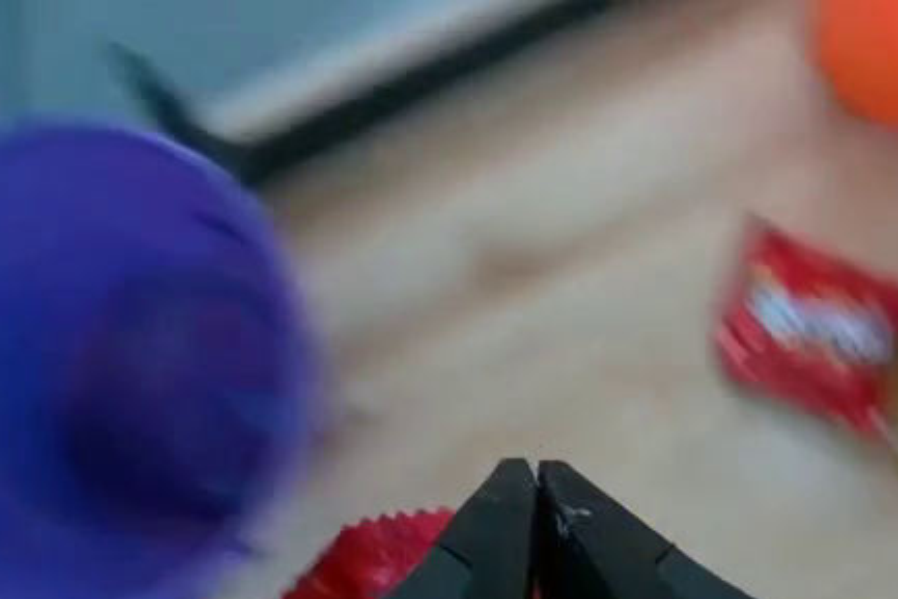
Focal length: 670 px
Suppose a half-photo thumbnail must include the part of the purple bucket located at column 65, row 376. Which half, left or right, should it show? Left
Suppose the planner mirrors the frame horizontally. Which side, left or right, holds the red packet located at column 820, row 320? Left
